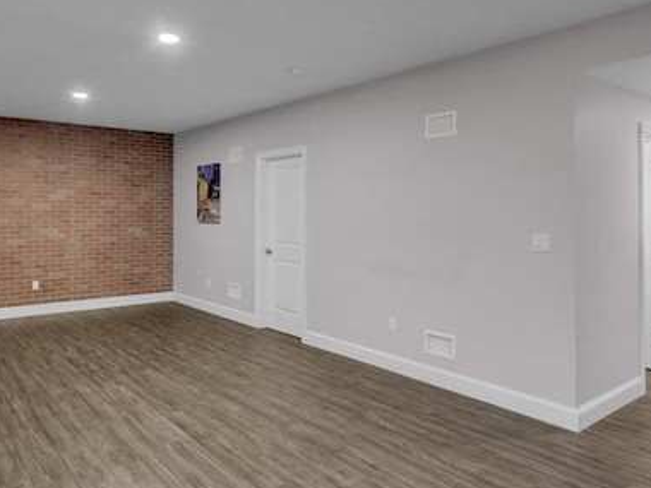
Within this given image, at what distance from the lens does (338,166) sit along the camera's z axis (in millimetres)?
5073

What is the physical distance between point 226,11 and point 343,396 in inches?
113

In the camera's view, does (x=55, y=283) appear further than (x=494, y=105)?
Yes

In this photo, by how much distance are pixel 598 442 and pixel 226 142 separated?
521cm

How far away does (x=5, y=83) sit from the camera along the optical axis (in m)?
4.55

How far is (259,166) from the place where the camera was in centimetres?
612

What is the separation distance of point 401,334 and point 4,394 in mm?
3245

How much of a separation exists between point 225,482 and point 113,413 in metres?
1.28

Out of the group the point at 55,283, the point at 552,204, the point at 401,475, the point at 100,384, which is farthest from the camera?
the point at 55,283

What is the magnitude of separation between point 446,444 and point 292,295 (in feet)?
9.94

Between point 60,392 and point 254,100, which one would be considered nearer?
point 60,392

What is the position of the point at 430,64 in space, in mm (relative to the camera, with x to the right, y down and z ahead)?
(866, -1504, 4152)

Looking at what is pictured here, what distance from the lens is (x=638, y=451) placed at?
10.6 feet

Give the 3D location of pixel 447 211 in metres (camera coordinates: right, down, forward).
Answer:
(0.97, -0.27, 4.11)

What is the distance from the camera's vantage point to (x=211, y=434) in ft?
10.8

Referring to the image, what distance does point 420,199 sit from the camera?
4316mm

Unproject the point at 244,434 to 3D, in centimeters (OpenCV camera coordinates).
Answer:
(-53, 121, 330)

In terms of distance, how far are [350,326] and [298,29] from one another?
9.35ft

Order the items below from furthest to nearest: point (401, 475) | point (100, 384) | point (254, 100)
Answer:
point (254, 100) > point (100, 384) > point (401, 475)

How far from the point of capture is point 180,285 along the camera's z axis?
7822 millimetres

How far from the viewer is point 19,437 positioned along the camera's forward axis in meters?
3.15

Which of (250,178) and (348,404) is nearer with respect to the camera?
(348,404)

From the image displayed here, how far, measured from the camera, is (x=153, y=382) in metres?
4.19
